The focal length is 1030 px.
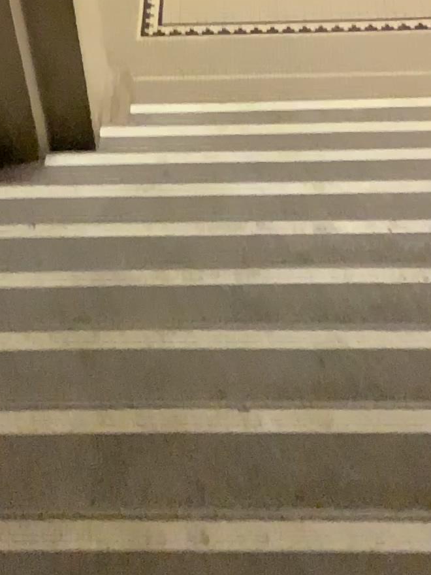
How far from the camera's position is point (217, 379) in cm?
232

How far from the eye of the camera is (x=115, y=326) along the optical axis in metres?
2.57

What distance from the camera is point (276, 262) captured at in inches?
115

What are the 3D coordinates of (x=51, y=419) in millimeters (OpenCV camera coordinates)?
(-340, 270, 2174)

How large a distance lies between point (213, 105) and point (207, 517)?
2.73 meters

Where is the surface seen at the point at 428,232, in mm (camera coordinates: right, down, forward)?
(625, -162, 3061)

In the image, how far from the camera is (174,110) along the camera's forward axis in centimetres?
434

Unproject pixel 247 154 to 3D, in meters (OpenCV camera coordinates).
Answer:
(0.12, -0.49, 3.80)

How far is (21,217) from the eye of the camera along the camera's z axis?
3.22 m

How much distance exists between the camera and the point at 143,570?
1783mm

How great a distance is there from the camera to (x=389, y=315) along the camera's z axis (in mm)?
2588

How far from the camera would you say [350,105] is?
172 inches

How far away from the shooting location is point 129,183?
3.50m
